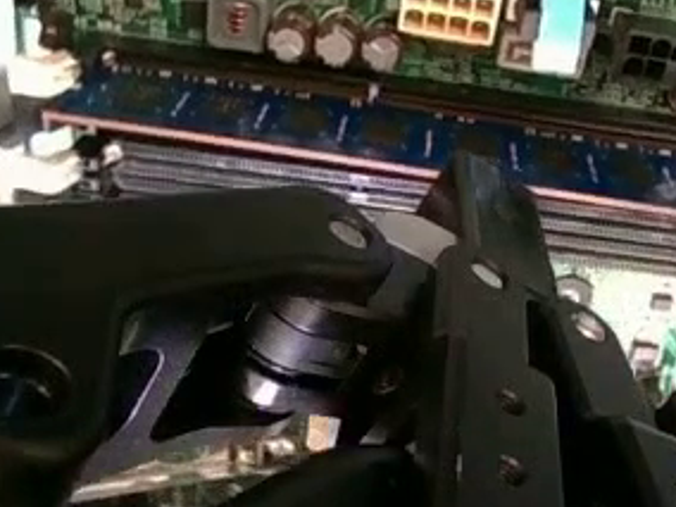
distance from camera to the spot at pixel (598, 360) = 11 centimeters.
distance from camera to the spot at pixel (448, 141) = 17 centimeters.
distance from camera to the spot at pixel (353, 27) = 18 centimeters.
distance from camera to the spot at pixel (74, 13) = 19 centimeters.
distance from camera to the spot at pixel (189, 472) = 25 centimeters.
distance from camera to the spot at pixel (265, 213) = 11 centimeters.
